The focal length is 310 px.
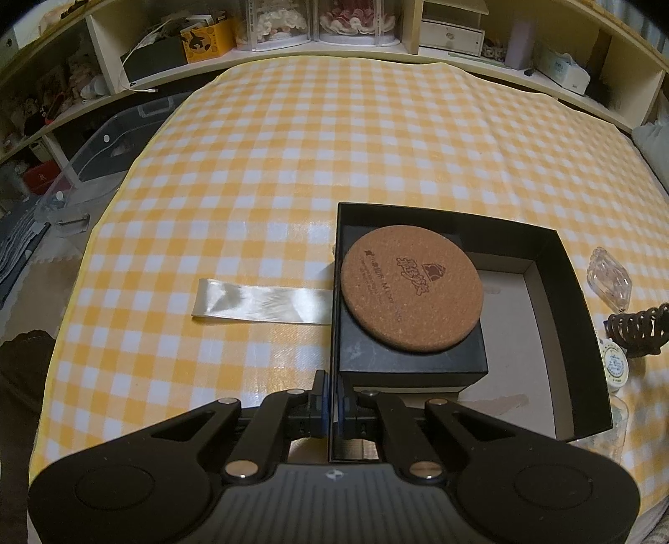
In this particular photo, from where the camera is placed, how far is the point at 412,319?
184 mm

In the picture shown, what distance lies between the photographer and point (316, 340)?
239 mm

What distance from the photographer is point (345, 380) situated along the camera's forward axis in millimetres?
182

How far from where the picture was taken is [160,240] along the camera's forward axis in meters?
0.274

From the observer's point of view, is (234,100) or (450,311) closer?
(450,311)

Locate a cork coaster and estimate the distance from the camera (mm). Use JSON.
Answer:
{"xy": [412, 286], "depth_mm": 195}

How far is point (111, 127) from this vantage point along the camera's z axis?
1.722 ft

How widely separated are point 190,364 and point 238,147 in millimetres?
265

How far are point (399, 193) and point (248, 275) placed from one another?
0.179 metres

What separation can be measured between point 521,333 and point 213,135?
0.426 metres

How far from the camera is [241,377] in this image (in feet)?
0.732

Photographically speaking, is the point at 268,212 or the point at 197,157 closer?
the point at 268,212

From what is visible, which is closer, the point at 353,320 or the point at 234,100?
the point at 353,320

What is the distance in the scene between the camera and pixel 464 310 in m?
0.188

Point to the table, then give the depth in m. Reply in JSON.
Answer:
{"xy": [293, 167], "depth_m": 0.322}

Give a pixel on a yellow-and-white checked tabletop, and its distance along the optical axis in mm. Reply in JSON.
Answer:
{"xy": [335, 146], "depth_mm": 341}

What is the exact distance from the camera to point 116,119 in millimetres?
529

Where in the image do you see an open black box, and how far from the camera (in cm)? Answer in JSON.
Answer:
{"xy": [576, 309], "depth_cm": 19.4}

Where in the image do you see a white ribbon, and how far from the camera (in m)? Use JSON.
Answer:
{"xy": [262, 303], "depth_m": 0.249}

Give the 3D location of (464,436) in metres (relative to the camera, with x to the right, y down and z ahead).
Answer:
(0.032, 0.032, 0.067)

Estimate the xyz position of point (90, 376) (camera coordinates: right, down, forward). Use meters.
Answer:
(-0.214, 0.063, 0.210)

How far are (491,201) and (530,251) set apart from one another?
0.103 metres
